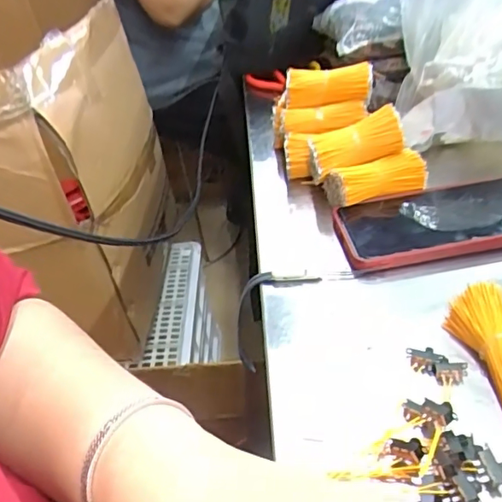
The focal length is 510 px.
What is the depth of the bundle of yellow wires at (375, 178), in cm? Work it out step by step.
Edge pixels: (323, 189), (426, 166)
Actual span ≈ 9.4 cm
Span in the image = sqrt((426 - 323)^2 + (189 - 166)^2) = 106 px
Distance from the camera = focal length * actual span / span in the image = 510 * 9.4 / 106 = 45.2 cm
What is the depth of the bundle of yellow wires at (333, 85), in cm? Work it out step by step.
Edge pixels: (285, 89), (372, 81)
Actual span ≈ 8.6 cm
Span in the image = sqrt((372 - 285)^2 + (89 - 81)^2) = 87 px
Distance from the camera = focal length * actual span / span in the image = 510 * 8.6 / 87 = 50.4 cm
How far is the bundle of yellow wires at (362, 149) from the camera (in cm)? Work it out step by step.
Edge pixels: (310, 161), (401, 125)
Actual span ≈ 8.7 cm
Span in the image = sqrt((401 - 310)^2 + (161 - 125)^2) = 98 px
Distance from the camera = focal length * actual span / span in the image = 510 * 8.7 / 98 = 45.3 cm
